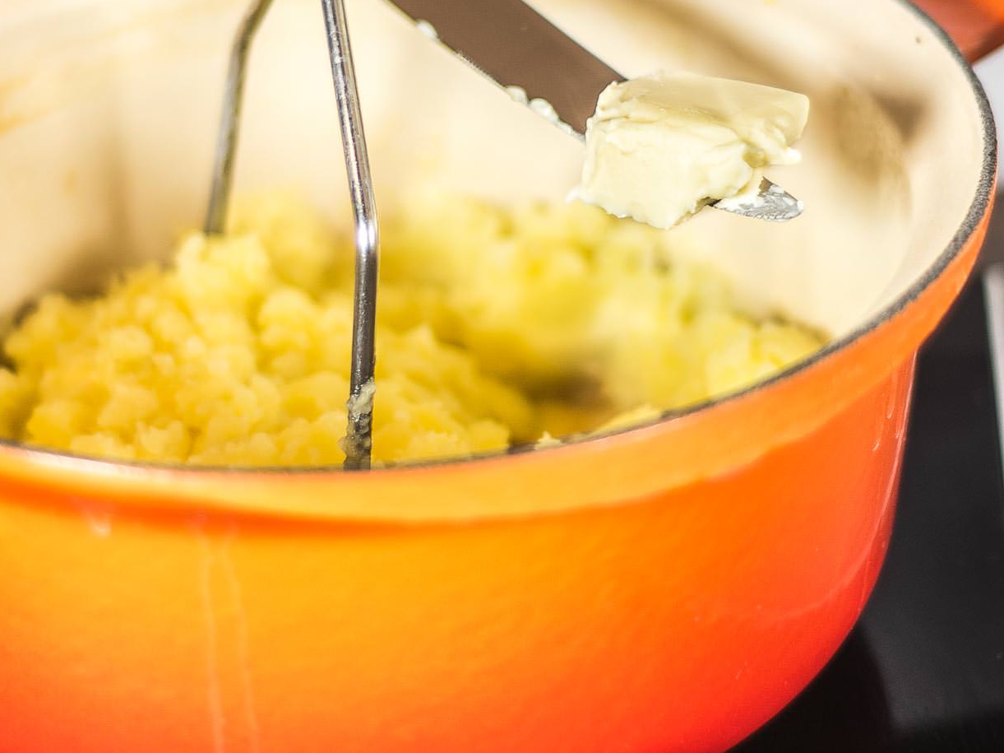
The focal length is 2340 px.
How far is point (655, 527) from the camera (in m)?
0.339
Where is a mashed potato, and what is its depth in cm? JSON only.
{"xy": [438, 337], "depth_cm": 46.5}
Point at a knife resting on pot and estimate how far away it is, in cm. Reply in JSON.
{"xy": [465, 34], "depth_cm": 41.2}
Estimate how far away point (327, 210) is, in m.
0.496
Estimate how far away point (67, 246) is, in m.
0.474
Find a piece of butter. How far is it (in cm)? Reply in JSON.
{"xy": [684, 143], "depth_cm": 38.2}
